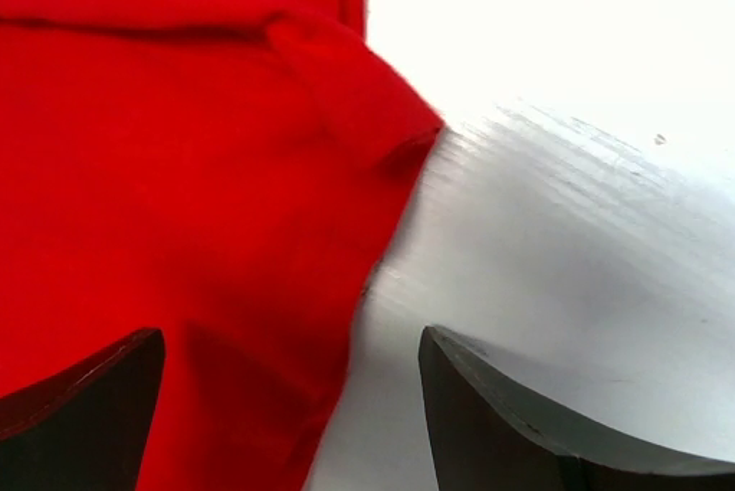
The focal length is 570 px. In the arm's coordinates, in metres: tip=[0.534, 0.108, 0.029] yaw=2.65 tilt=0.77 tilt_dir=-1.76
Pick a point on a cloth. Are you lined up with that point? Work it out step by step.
Cloth: pixel (122, 128)
Where the gripper would land if lowered straight down: (300, 335)
Error right in the picture: about -0.049 m
Error up in the picture: about 0.057 m
Picture right, in the arm's axes = (cos(yaw), sin(yaw)) = (cos(2.65), sin(2.65)) = (-0.882, 0.472)
Picture up, in the arm's axes = (-sin(yaw), cos(yaw)) = (-0.472, -0.882)
Move = error right * picture right + error up * picture up = -0.049 * (-0.882, 0.472) + 0.057 * (-0.472, -0.882) = (0.016, -0.073) m
Target = tip + move = (0.534, 0.108) + (0.016, -0.073) = (0.550, 0.035) m
Distance to move = sqrt(0.016^2 + (-0.073)^2) = 0.075 m
Lined up (within 0.02 m)? 0.075 >= 0.02, so no
